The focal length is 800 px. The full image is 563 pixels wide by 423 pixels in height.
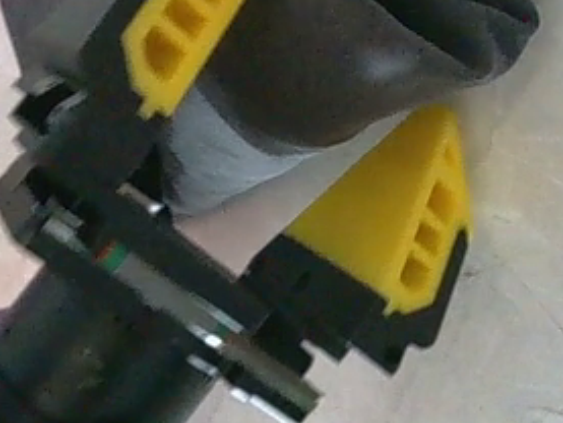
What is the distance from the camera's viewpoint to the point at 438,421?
0.286 meters

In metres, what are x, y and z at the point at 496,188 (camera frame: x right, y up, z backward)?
(0.063, 0.007, -0.245)

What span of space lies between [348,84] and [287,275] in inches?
2.55

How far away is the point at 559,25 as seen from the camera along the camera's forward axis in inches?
8.60

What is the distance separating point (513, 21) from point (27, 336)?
14.3 centimetres

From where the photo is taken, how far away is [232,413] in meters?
0.380

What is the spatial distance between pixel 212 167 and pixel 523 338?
114 mm

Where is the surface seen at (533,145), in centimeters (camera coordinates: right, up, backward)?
(7.0, 1.9, -23.3)

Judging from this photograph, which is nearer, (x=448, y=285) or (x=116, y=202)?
(x=116, y=202)

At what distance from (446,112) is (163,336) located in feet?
0.361

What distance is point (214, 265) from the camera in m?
0.187

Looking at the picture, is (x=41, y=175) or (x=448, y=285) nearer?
(x=41, y=175)

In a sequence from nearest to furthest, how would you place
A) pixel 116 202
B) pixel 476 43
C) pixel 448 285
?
pixel 116 202 → pixel 476 43 → pixel 448 285

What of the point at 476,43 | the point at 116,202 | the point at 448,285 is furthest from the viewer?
the point at 448,285

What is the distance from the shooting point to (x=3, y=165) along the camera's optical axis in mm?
503

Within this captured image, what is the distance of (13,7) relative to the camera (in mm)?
361

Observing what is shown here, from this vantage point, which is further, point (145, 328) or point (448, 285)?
point (448, 285)

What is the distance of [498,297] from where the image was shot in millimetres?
255

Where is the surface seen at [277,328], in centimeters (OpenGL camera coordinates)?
(-0.2, -3.3, -22.9)

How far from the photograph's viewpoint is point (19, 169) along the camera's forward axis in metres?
0.186

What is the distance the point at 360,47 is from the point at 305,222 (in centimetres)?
7.4

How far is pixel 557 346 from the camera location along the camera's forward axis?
0.245 meters

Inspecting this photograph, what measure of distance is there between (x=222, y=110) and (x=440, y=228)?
0.237 ft
